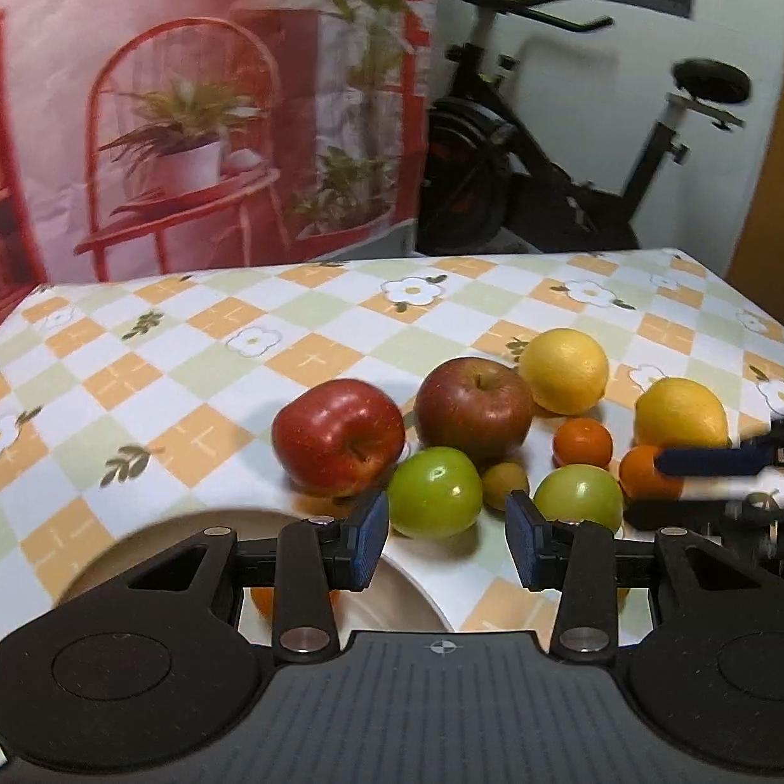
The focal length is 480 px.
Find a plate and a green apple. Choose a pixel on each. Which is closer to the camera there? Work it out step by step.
Plate: pixel (395, 604), depth ≈ 19.2 cm
Green apple: pixel (434, 492), depth ≈ 21.7 cm
Compare the depths: 19.2 < 21.7
Answer: plate
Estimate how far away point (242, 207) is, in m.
0.853
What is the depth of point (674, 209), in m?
1.272
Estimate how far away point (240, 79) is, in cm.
69.3
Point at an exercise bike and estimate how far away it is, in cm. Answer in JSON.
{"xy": [473, 195], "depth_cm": 132.9}
